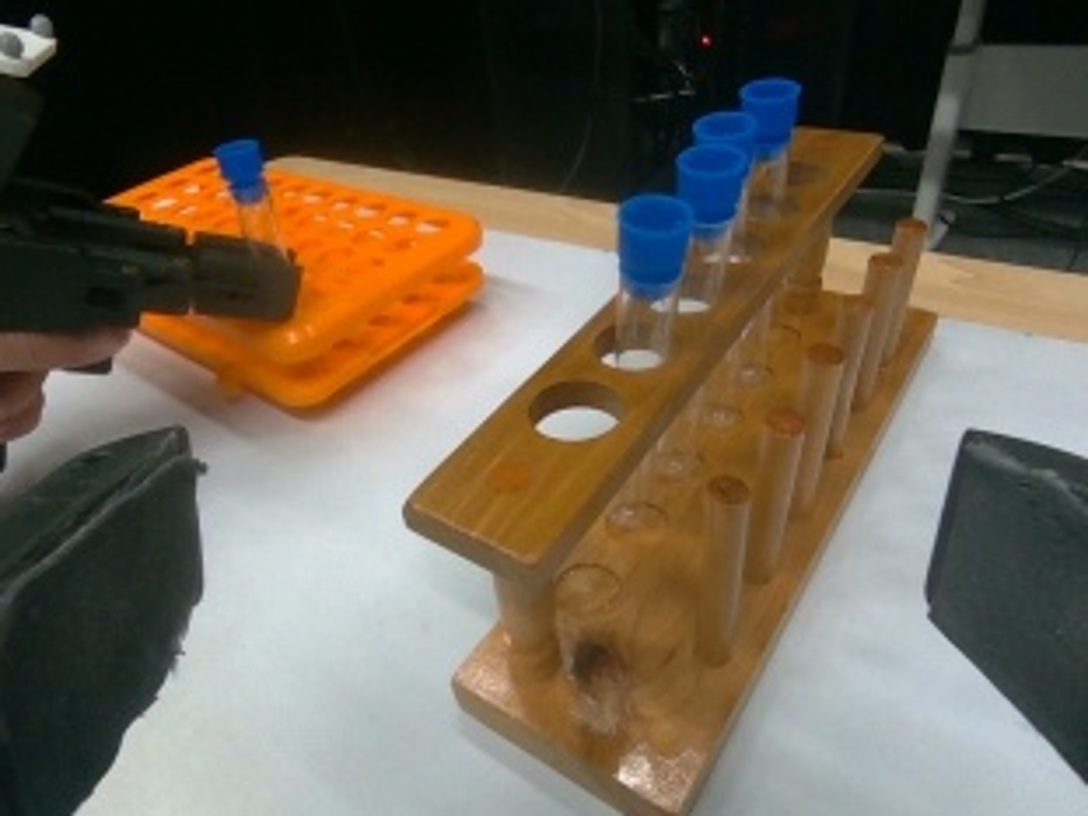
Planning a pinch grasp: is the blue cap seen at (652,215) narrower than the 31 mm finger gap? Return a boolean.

true

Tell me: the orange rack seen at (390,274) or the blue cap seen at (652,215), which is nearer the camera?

the blue cap

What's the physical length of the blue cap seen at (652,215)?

about 23 mm

